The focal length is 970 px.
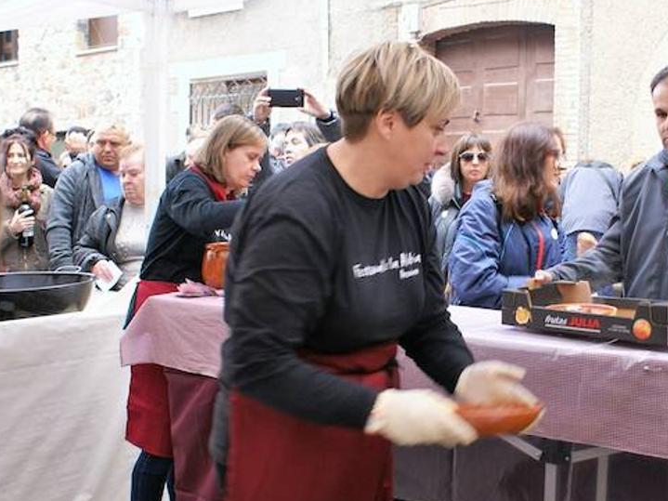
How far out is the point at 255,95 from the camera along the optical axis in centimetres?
1093

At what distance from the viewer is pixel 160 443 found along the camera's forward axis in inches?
139

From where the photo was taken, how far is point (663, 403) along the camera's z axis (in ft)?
7.30

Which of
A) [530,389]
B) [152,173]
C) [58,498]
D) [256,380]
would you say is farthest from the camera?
[152,173]

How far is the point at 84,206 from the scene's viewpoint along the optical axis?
4.86 metres

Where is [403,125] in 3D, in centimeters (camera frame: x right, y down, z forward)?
(13, -23, 178)

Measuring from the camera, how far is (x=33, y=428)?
378 cm

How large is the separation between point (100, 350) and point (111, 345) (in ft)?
0.20

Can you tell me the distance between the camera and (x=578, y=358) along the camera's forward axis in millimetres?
2356

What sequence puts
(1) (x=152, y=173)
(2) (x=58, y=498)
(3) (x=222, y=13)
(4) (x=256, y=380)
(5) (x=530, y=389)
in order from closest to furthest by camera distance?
(4) (x=256, y=380)
(5) (x=530, y=389)
(2) (x=58, y=498)
(1) (x=152, y=173)
(3) (x=222, y=13)

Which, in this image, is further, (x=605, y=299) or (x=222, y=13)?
(x=222, y=13)

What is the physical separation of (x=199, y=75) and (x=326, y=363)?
10.2 m

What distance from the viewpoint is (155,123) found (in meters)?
4.81

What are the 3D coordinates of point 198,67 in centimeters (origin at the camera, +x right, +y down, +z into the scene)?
(-157, -213, 1164)

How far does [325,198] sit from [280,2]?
923cm

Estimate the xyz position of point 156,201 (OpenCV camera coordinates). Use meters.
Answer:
(-0.86, -0.24, 4.83)

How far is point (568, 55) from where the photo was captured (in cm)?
826

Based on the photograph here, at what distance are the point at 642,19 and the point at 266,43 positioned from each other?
14.6ft

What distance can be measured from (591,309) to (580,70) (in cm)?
603

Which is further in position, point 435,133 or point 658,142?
point 658,142

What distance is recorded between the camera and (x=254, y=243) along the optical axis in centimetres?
172

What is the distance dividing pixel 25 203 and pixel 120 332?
4.23 ft

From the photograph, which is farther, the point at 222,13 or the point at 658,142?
the point at 222,13
